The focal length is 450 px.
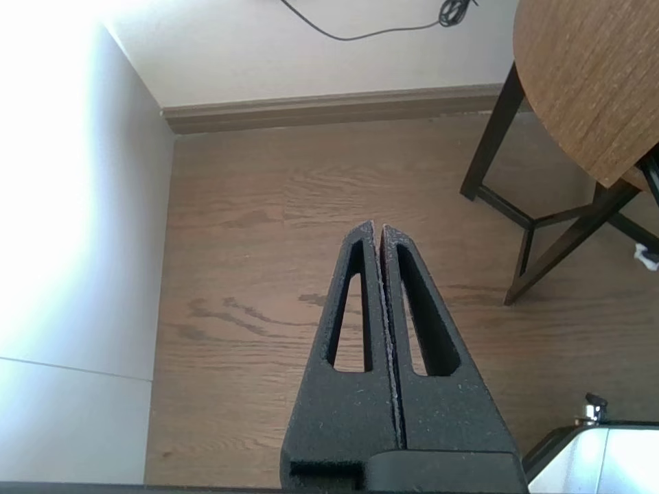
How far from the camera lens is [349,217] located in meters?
0.881

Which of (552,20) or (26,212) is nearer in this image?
(552,20)

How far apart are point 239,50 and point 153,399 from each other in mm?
619

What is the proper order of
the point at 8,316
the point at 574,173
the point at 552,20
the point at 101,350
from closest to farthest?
1. the point at 552,20
2. the point at 8,316
3. the point at 101,350
4. the point at 574,173

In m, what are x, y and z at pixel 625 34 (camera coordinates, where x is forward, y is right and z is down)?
(0.287, 0.192, -0.138)

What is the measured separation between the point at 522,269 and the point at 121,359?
2.251ft

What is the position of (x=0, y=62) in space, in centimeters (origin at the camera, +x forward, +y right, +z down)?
(48.3, -34.7, -19.4)

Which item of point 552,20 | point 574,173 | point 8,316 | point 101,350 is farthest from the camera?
point 574,173

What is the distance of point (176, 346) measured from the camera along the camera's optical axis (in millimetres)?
818

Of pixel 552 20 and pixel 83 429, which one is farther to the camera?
pixel 83 429

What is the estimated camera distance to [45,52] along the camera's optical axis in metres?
0.558

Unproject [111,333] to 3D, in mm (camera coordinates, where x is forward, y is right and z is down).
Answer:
(678, -327, 129)

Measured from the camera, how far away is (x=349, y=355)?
0.803 metres

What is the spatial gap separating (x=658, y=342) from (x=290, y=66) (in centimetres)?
79.5

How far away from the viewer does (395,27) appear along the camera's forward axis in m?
0.720

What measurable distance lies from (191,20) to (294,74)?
193 mm

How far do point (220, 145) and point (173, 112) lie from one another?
0.355 feet

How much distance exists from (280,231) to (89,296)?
0.356m

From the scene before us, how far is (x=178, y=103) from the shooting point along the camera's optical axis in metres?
0.876

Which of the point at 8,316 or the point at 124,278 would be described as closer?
the point at 8,316

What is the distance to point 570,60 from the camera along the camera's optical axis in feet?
1.110

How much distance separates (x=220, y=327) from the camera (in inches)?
32.36

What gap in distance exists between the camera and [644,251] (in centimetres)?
77.1
